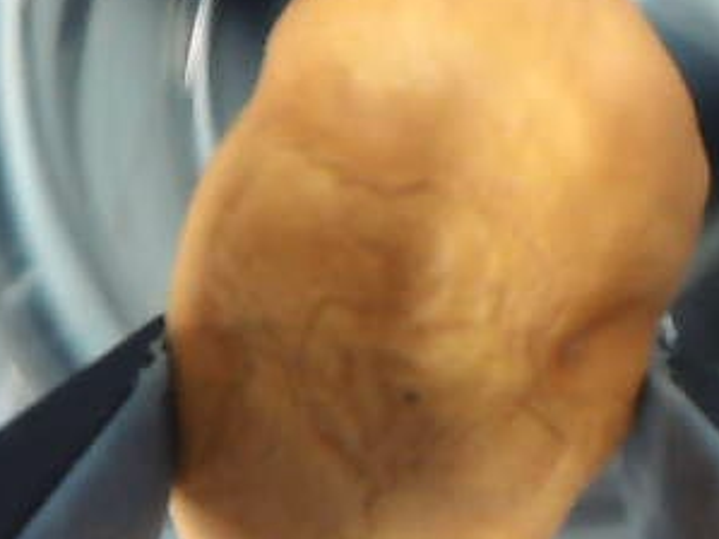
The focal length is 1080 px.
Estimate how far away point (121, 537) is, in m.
0.104
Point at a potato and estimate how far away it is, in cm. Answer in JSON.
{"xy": [441, 227], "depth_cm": 10.4}
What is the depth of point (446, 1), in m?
0.108
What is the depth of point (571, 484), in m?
0.111
